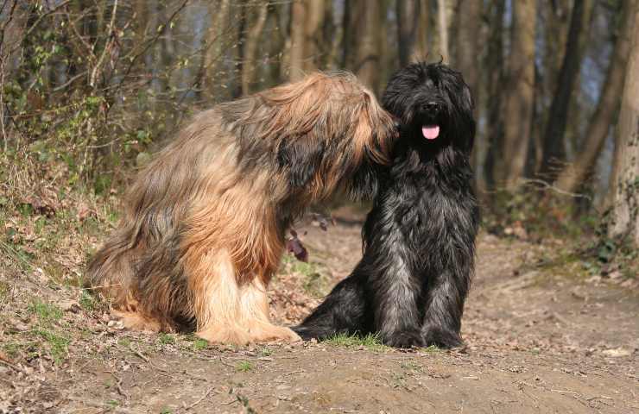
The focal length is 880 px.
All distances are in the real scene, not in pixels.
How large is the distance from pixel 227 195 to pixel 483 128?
2260 centimetres

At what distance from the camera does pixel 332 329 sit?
6.03 m

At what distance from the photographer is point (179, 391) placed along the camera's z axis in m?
4.48

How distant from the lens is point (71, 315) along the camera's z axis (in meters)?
5.29

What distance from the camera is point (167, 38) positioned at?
7.96m

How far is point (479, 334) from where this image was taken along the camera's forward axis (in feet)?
26.6

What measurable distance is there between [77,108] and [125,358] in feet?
10.7

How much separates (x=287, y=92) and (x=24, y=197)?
100 inches

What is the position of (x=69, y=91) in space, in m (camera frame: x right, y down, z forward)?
(-2.27, -1.05, 8.00)

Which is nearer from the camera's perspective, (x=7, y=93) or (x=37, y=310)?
(x=37, y=310)

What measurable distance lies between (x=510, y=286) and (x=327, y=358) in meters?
5.82

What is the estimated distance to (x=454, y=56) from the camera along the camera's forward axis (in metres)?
18.3

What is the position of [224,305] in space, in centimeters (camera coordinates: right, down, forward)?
(-57, 59, 522)

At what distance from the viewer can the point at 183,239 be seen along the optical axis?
17.0 ft

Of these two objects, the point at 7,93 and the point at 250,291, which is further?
the point at 7,93

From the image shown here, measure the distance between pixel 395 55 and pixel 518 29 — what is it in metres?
10.9

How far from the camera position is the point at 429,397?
4570 mm

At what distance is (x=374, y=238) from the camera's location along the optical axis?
5.70 meters

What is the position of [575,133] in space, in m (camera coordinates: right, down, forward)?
(7.11, -2.05, 24.47)

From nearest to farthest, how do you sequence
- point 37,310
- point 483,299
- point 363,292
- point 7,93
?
point 37,310, point 363,292, point 7,93, point 483,299

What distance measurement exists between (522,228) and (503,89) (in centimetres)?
791

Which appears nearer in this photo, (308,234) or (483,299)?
(483,299)

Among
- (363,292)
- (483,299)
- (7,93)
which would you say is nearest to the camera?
(363,292)
